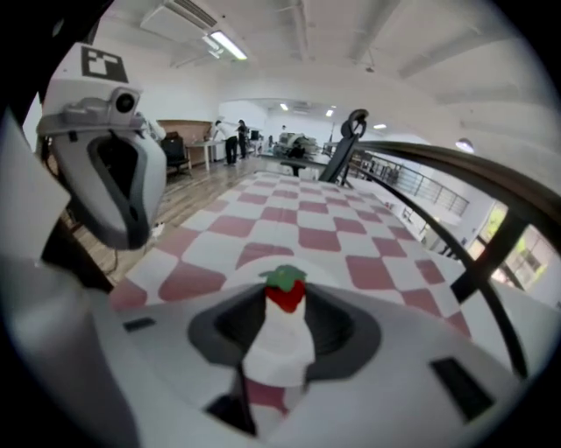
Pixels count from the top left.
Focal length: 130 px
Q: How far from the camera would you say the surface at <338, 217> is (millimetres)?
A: roughly 332 millimetres
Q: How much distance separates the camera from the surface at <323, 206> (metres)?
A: roughly 0.38 metres
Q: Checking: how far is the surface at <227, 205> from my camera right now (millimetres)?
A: roughly 323 millimetres
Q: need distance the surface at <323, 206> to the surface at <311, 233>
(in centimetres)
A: roughly 15 centimetres
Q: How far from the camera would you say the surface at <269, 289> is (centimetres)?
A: roughly 10 centimetres
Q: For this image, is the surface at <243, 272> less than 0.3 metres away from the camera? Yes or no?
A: yes
